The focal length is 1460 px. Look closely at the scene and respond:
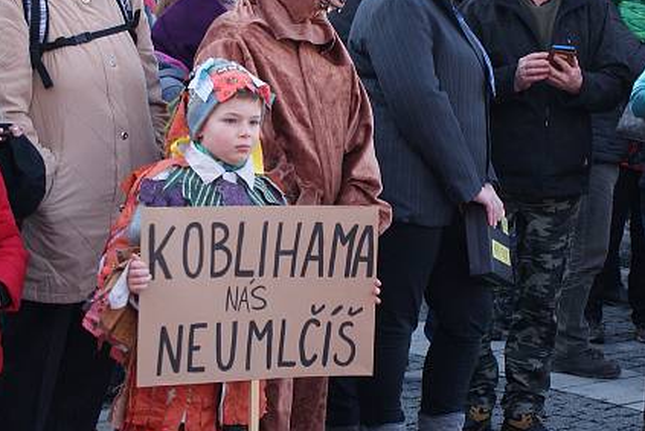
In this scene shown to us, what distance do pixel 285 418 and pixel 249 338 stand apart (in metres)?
0.52

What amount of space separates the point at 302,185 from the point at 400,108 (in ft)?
2.30

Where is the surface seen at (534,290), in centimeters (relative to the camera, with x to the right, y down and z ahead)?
(91, 32, 632)

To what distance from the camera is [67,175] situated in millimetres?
4665

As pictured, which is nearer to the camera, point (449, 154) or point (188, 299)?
point (188, 299)

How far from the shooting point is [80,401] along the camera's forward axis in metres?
4.92

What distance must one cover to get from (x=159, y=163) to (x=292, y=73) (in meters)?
0.67

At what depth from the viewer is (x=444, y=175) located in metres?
5.36

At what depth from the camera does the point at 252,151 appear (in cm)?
454

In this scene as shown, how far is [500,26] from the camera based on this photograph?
249 inches

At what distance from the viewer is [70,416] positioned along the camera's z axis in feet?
16.1

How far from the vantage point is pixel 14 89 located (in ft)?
14.9

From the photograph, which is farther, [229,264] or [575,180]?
[575,180]

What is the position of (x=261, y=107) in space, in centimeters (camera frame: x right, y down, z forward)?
(-18, -33, 440)

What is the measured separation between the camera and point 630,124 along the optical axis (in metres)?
6.74

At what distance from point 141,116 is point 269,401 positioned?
3.44 feet

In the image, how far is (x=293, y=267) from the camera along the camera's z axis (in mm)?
4352

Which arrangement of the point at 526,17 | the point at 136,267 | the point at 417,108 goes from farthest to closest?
the point at 526,17
the point at 417,108
the point at 136,267

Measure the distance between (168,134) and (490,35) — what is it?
222 centimetres

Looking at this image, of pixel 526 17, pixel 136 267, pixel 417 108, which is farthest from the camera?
pixel 526 17

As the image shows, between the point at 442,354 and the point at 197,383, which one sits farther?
the point at 442,354

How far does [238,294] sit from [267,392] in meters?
0.56

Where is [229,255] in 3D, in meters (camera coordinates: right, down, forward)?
(-0.27, 0.11, 4.20)
